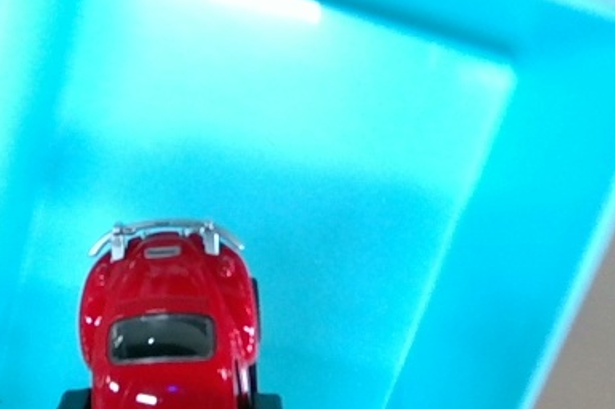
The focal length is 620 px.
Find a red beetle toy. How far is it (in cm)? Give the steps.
Location: (168, 363)
Endpoints: (91, 404), (253, 404)
Span in pixels = 253 − 91 = 162 px
Actual span ≈ 3.8 cm
Depth = focal length × actual span ÷ span in pixels = 620 × 3.8 ÷ 162 = 14.5 cm
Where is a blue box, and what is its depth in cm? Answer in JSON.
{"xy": [564, 251], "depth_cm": 24.3}
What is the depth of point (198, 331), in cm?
14.2
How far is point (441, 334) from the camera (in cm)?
31.8
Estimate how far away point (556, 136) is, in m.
0.27
